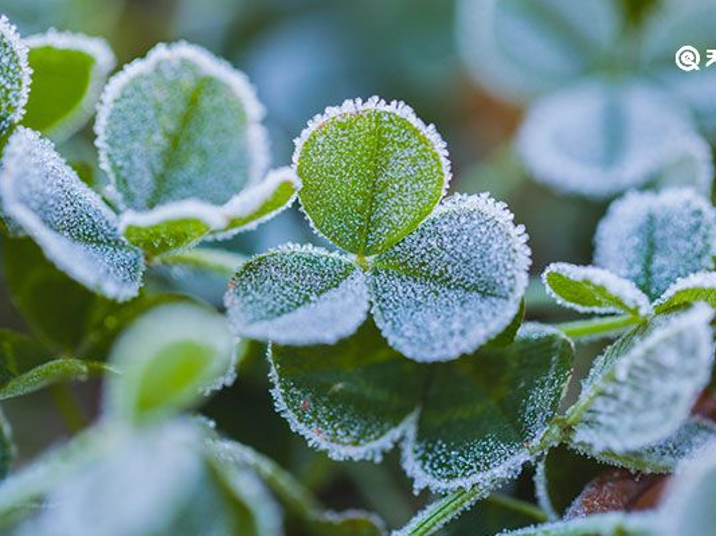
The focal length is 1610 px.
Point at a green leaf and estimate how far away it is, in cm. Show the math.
Pixel: (426, 403)
Edges: (276, 398), (555, 406)
Size in the image = sqrt((555 - 276)**2 + (406 - 398)**2) = 279 px
Real size ~ 2.1 cm
Depth = focal length * real size / size in the image = 1610 * 2.1 / 279 = 12.1 cm
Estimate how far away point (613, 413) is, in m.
0.108
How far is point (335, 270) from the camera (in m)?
0.118
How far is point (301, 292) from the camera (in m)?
0.114
